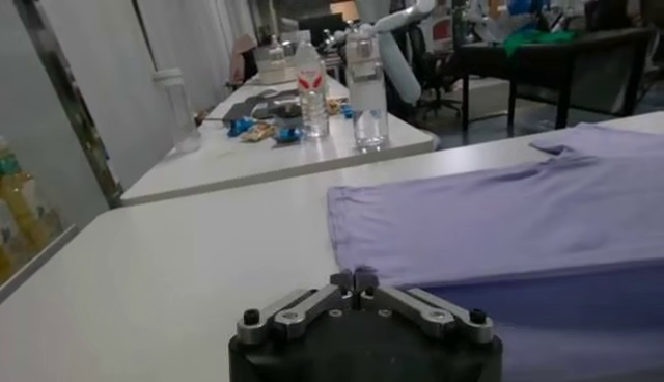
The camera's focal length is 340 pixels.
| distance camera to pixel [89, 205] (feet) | 2.2 |
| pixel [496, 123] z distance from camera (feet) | 10.8 |
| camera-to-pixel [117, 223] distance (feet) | 1.7 |
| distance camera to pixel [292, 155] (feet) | 2.2 |
